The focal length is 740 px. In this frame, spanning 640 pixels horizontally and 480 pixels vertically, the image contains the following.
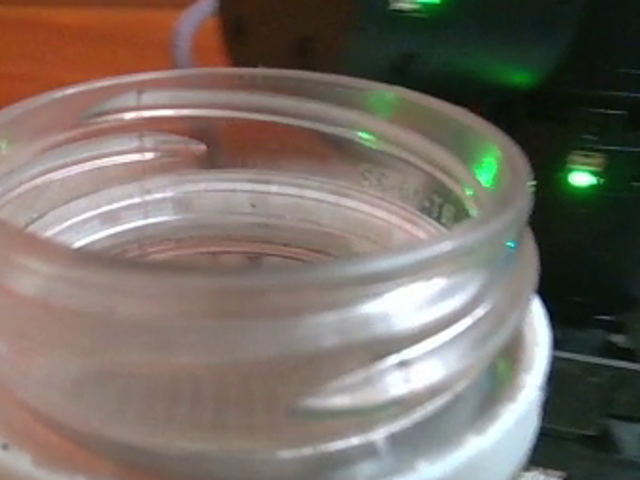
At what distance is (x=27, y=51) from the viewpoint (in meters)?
0.659

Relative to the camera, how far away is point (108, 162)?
0.110 m

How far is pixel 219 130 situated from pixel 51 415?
60 mm

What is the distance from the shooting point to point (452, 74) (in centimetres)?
15.0

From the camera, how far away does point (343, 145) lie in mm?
116

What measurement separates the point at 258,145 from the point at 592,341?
0.112 metres

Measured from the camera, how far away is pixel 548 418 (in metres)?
0.188

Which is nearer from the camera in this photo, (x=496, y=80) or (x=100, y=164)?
(x=100, y=164)

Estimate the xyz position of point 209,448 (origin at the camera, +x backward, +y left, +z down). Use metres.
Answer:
(-0.069, 0.011, 0.020)

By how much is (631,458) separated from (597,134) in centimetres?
8.2

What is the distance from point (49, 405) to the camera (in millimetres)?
70

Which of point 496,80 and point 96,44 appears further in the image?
point 96,44

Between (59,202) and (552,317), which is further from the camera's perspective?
(552,317)

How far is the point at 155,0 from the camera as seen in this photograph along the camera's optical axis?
635 mm

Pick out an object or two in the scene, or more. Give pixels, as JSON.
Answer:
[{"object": "clear bottle", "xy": [230, 384]}]

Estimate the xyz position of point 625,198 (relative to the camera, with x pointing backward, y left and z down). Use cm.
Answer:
(-19.0, -7.3, -1.0)

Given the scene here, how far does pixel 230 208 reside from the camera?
120 mm
